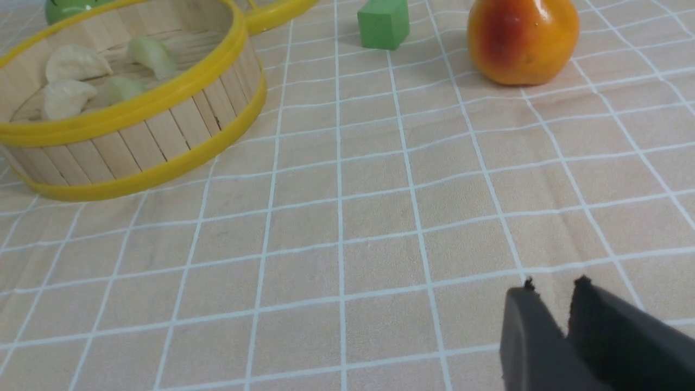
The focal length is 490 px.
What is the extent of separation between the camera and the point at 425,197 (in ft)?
1.03

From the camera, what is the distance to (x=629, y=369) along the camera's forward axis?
9.6 cm

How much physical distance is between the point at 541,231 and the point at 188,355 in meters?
0.20

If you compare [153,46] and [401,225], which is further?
[153,46]

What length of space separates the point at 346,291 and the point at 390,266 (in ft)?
0.10

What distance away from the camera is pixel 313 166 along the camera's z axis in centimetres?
35.8

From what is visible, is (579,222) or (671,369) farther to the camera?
(579,222)

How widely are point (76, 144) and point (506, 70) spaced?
0.31 m

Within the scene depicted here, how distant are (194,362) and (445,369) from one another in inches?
5.15

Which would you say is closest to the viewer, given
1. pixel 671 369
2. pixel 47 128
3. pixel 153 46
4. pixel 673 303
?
pixel 671 369

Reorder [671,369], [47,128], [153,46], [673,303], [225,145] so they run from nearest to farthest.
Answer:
[671,369], [673,303], [47,128], [225,145], [153,46]

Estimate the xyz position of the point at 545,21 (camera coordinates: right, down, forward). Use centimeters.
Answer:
(13.4, -12.2, 33.7)

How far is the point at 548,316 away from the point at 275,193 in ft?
0.86

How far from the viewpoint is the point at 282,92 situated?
440 mm

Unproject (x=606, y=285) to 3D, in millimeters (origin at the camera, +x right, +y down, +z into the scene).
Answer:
(128, 42, 246)

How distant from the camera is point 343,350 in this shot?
0.25m

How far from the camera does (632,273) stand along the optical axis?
0.815 feet

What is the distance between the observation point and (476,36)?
0.36 m

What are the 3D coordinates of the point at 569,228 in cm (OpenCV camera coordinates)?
(12.3, 1.5, 27.4)

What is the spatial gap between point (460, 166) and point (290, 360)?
0.544ft

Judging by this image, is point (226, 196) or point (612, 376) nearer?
point (612, 376)

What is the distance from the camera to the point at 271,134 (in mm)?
398

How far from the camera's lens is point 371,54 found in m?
0.46
